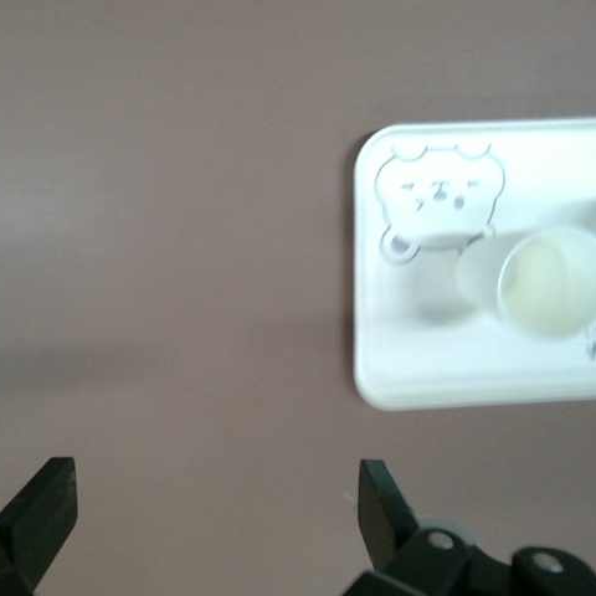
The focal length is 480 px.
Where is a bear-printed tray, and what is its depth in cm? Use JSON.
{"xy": [437, 186], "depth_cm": 37.3}
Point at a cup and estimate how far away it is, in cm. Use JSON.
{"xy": [548, 279], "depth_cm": 36.1}
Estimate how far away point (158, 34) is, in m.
0.348
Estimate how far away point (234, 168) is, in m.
0.367
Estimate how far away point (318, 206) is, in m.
0.374
